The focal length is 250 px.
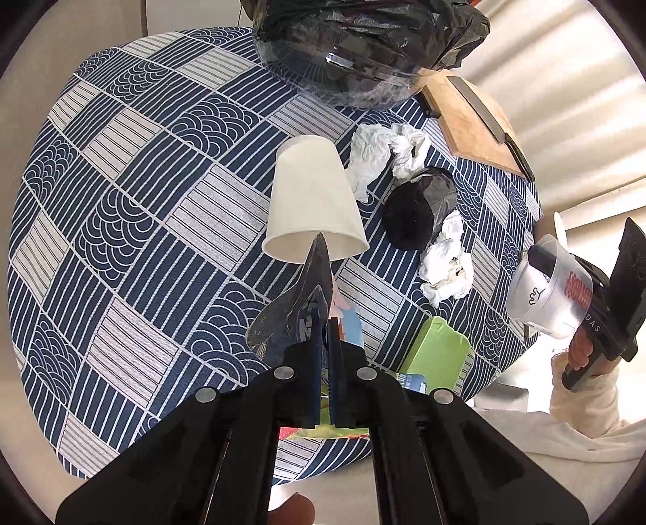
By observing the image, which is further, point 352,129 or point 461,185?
point 461,185

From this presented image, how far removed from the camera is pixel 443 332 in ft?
0.70

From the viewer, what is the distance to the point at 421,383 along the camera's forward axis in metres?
0.17

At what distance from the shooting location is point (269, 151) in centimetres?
22.0

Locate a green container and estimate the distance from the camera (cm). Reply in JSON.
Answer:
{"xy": [438, 355], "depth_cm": 20.8}

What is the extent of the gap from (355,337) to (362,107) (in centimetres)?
25.2

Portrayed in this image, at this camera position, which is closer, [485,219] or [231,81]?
[231,81]

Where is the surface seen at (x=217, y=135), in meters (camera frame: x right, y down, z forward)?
(-0.101, -0.123, 0.204)

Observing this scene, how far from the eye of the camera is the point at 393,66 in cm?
17.0

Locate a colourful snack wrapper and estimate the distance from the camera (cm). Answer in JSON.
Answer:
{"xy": [301, 307], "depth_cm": 12.8}

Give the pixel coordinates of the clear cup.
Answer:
(545,295)

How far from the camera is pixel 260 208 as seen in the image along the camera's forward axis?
0.682ft

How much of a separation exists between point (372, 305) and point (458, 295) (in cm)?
10.5

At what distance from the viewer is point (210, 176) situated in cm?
19.7

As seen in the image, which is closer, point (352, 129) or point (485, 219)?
point (352, 129)

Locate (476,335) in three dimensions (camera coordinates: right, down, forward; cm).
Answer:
(20.7, 9.8, 27.7)

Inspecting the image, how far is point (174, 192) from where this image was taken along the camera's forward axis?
183 mm

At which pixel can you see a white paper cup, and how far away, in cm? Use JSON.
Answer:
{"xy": [311, 202], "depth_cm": 16.1}

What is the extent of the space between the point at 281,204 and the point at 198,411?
131 mm

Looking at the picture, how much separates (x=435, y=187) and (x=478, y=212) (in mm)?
176

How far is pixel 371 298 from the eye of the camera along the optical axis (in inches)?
9.07
